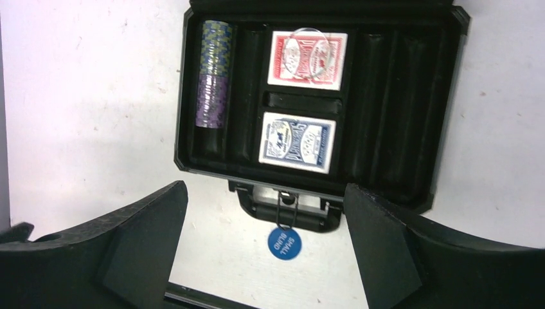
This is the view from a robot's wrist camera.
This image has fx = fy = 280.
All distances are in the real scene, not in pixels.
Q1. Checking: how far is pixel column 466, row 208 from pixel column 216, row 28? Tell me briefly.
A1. About 37.4 centimeters.

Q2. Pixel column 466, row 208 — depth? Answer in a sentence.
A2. I'd say 32.7 centimeters.

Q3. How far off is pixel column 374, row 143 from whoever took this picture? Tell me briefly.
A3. Estimated at 32.9 centimeters.

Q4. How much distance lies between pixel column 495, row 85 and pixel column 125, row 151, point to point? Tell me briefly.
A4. About 52.6 centimeters.

